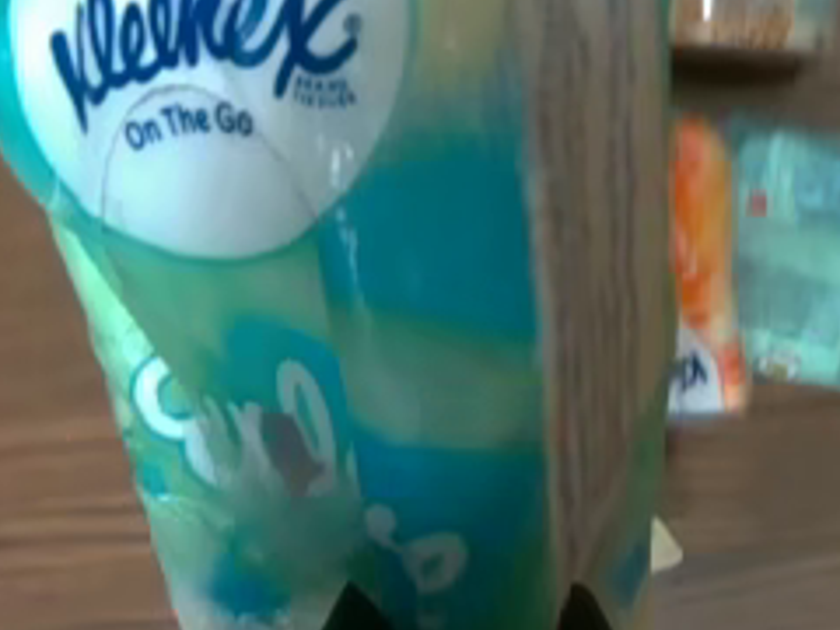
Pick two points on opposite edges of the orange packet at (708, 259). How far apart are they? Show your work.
Real span ≈ 7.4 cm
Endpoints: (708, 124), (708, 414)
Apparent span = 414 − 124 = 290 px
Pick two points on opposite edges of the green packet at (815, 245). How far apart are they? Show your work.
Real span ≈ 6.7 cm
Endpoints: (798, 379), (830, 133)
Apparent span = √((830 − 798)² + (379 − 133)²) = 248 px
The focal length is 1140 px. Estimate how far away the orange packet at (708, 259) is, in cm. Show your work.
Depth = focal length × real span ÷ apparent span = 1140 × 7.4 ÷ 290 = 29.1 cm
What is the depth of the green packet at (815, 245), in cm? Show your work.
Depth = focal length × real span ÷ apparent span = 1140 × 6.7 ÷ 248 = 30.8 cm
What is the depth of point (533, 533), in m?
0.076
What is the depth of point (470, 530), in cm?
7.5
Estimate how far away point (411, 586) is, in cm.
7.7
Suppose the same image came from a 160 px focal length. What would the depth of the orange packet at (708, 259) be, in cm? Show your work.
Depth = focal length × real span ÷ apparent span = 160 × 7.4 ÷ 290 = 4.1 cm
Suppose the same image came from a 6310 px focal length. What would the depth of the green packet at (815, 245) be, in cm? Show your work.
Depth = focal length × real span ÷ apparent span = 6310 × 6.7 ÷ 248 = 170.5 cm
